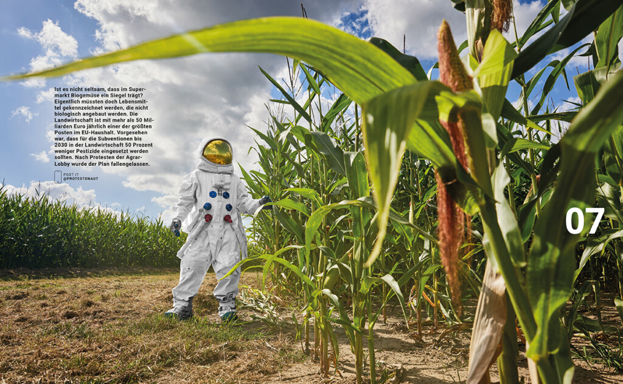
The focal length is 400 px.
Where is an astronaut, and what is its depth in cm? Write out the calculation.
Position in the image: (212, 229)
Endpoints: (189, 317), (221, 137)
Span in the image = √((221 - 189)² + (317 - 137)²) = 183 px
Actual span ≈ 175.3 cm
Distance = focal length × actual span / span in the image = 400 × 175.3 / 183 = 383.2 cm
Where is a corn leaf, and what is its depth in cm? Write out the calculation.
Position in the image: (273, 39)
Endpoints: (5, 79), (410, 73)
Span in the image = √((410 - 5)² + (79 - 73)²) = 405 px
Actual span ≈ 53.5 cm
Distance = focal length × actual span / span in the image = 400 × 53.5 / 405 = 52.8 cm
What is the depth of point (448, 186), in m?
0.677
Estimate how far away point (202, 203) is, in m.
3.895
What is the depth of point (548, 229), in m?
0.649
